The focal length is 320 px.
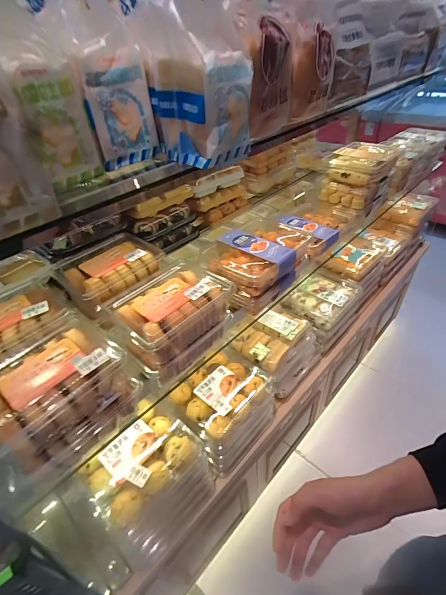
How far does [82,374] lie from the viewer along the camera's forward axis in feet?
1.352

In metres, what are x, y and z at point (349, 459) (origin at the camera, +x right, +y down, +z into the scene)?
(0.597, 0.766, 1.496)

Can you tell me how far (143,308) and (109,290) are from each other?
4.40 inches

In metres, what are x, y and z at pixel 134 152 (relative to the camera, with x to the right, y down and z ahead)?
(-0.150, -0.245, 0.534)

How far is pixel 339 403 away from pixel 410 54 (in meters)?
1.433

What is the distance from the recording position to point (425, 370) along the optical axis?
1.789 metres

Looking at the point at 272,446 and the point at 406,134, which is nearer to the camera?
the point at 272,446

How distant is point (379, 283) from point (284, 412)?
628mm

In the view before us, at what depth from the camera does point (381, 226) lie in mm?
1332

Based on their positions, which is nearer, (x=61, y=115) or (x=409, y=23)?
(x=61, y=115)

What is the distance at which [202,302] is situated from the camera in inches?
20.52

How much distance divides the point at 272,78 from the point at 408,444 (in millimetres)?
1785

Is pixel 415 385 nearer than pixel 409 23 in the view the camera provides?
No

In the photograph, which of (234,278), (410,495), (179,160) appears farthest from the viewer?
(234,278)

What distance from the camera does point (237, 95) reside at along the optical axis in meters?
0.466

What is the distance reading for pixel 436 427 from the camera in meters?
1.662

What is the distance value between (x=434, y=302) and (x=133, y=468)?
2121mm

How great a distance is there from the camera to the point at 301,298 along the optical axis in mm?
1005

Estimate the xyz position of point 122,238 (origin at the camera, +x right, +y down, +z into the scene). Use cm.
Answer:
(-22.8, -13.3, 71.7)

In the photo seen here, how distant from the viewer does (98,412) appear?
0.446 meters

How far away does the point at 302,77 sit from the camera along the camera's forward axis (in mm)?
631

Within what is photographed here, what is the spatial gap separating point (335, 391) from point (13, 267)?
136.7 cm

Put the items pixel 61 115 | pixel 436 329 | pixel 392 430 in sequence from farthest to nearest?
pixel 436 329, pixel 392 430, pixel 61 115
